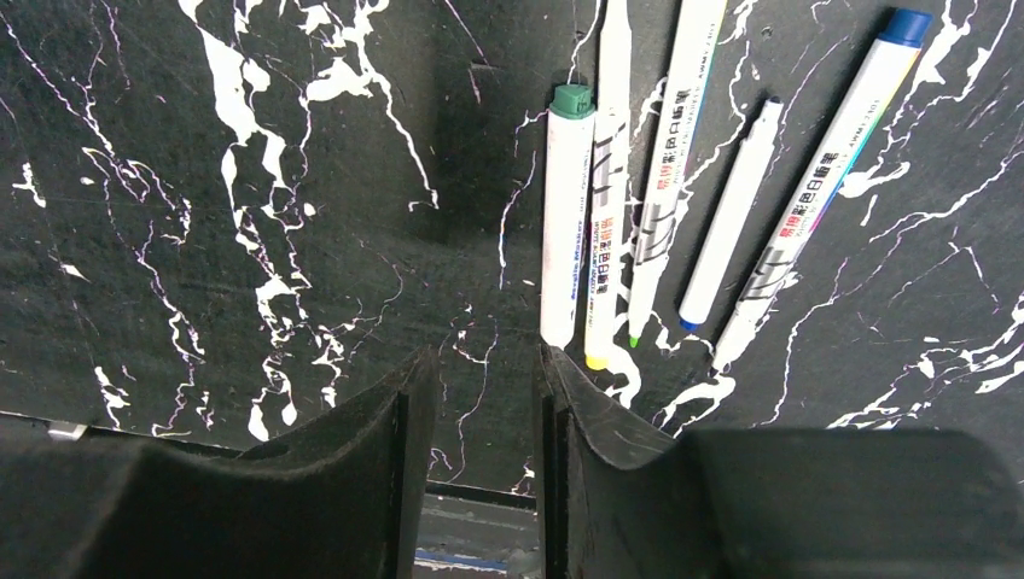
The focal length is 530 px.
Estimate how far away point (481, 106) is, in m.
0.154
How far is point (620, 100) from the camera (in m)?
0.145
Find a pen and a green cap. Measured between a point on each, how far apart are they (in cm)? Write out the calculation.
Pen: pixel (755, 153), depth ≈ 15.5 cm
Green cap: pixel (574, 95), depth ≈ 14.4 cm
Gap across the image ≈ 5.7 cm
Depth gap = 15.5 − 14.4 = 1.1 cm
Distance = √(gap across the image² + depth gap²) = √(5.7² + 1.1²) = 5.8 cm
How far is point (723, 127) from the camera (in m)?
0.156
